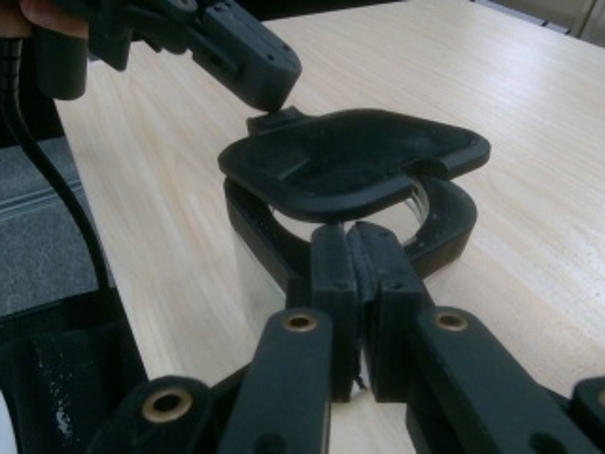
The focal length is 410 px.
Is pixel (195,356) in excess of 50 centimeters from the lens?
No

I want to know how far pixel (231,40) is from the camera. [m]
About 0.154 meters

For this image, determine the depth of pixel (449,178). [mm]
About 152 millimeters

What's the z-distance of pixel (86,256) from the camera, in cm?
About 106.0 centimeters

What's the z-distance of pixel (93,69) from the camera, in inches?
About 15.9 inches

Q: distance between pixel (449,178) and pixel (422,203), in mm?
About 21 millimeters

